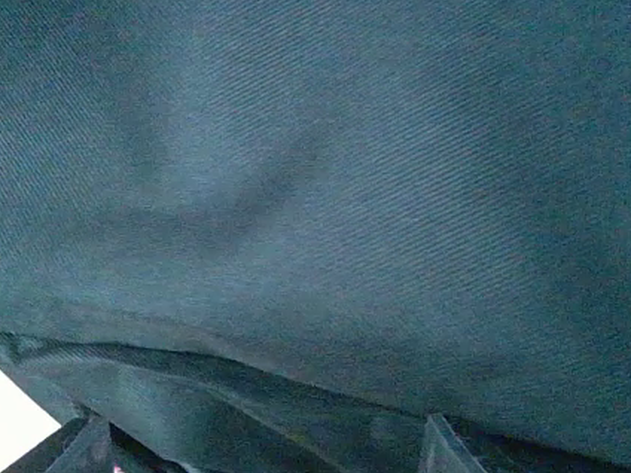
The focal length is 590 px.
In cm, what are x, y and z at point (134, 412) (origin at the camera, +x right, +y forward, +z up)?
(-3.7, 11.4, -3.6)

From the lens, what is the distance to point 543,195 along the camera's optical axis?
97mm

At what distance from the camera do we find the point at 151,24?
10.4 centimetres

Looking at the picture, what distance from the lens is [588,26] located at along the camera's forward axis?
9.9 cm

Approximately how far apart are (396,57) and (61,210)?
6.6 centimetres

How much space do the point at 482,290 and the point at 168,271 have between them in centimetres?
5.3

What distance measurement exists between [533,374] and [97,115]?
0.087m

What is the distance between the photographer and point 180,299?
0.338 ft

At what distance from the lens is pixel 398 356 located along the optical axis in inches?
3.86

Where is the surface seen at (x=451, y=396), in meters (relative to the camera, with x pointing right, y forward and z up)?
(0.022, 0.098, -0.026)

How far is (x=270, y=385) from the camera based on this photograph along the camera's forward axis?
108mm

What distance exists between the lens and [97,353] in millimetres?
110

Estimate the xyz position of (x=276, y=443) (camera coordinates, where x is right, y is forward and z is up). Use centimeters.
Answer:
(-0.8, 11.7, -4.2)

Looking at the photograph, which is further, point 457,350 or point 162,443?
point 162,443

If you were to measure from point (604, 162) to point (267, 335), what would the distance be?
0.205 ft

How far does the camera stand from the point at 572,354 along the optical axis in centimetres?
9.6

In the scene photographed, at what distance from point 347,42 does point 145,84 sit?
37 millimetres

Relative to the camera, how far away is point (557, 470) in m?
0.101
